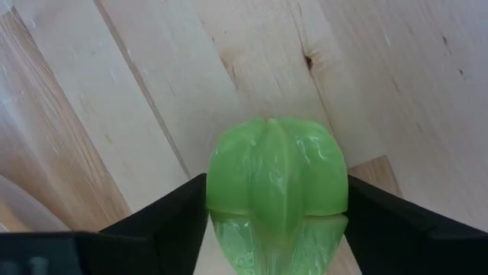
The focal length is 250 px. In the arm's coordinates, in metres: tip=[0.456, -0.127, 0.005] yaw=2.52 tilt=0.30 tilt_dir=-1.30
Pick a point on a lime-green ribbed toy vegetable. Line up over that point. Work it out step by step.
Lime-green ribbed toy vegetable: pixel (277, 179)
Where the gripper would land: (269, 183)
Offset right in the picture: about 0.007 m
Offset up in the picture: about 0.010 m
Picture right, in the arm's axes = (cos(yaw), sin(yaw)) = (cos(2.52), sin(2.52)) = (-0.813, 0.582)
Picture up, in the arm's axes = (-sin(yaw), cos(yaw)) = (-0.582, -0.813)
Move = offset right * picture right + offset up * picture up = 0.007 * (-0.813, 0.582) + 0.010 * (-0.582, -0.813) = (-0.012, -0.004) m
Goal = tip + move = (0.456, -0.127) + (-0.012, -0.004) = (0.444, -0.131) m
Length of the move = sqrt((-0.012)^2 + (-0.004)^2) = 0.013 m
Lined up already (within 0.02 m)? 0.013 < 0.02, so yes
